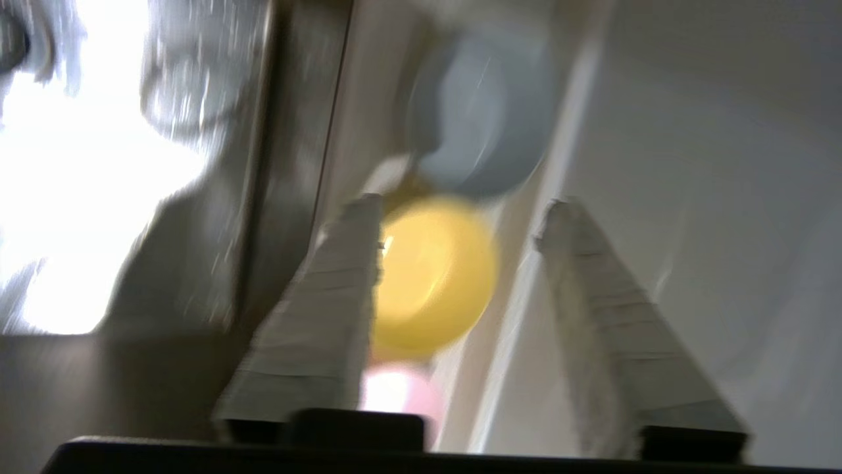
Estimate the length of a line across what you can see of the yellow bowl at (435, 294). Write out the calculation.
True span ~ 12.6 cm
Opposite edges: (431, 354), (442, 197)
Span in the image = sqrt((442 - 431)**2 + (354 - 197)**2) = 157 px
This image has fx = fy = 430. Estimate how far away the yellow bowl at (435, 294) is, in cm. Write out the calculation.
Distance from the camera = focal length * true span / span in the image = 430 * 12.6 / 157 = 34.5 cm
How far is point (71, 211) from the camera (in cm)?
42.1
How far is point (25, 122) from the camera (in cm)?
38.6
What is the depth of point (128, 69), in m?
0.408
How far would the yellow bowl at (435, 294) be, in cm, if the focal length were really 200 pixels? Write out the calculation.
Distance from the camera = focal length * true span / span in the image = 200 * 12.6 / 157 = 16.1 cm
